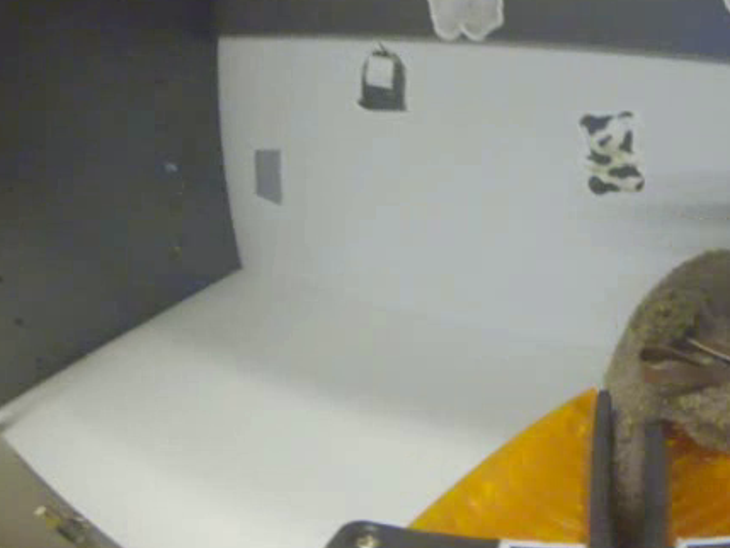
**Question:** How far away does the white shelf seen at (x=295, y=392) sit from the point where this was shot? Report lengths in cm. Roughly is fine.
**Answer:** approx. 33 cm

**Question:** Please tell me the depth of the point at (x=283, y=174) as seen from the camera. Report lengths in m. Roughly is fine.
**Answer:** approx. 0.39 m

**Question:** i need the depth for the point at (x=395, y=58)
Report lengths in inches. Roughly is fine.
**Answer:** approx. 12 in

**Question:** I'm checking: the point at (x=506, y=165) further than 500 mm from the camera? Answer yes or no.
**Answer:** no

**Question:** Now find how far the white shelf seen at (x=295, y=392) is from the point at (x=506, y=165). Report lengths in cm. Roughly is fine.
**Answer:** approx. 20 cm

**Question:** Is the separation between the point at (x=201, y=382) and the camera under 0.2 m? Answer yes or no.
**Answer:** no

